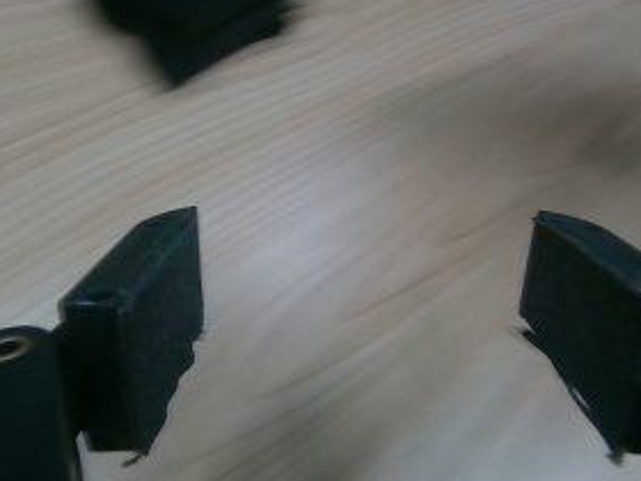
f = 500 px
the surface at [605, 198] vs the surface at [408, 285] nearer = surface at [408, 285]
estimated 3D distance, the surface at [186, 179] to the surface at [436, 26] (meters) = 0.182
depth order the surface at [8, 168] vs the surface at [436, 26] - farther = surface at [436, 26]
